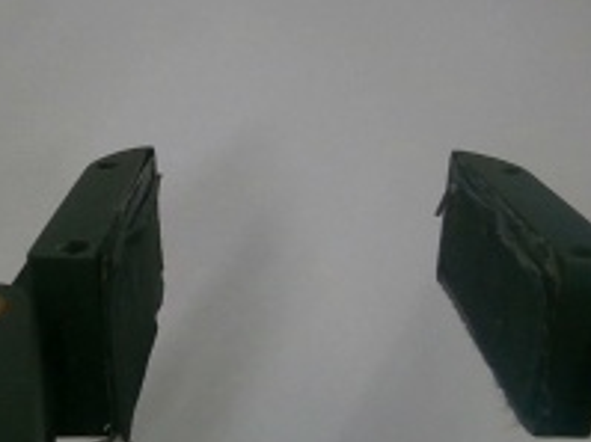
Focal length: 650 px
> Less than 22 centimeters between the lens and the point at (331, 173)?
Yes.
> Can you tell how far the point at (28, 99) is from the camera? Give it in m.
0.157
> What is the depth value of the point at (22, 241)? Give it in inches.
5.7
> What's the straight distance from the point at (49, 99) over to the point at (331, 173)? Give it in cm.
7.5
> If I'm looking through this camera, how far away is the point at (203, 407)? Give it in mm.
143
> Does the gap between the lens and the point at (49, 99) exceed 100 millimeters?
Yes.
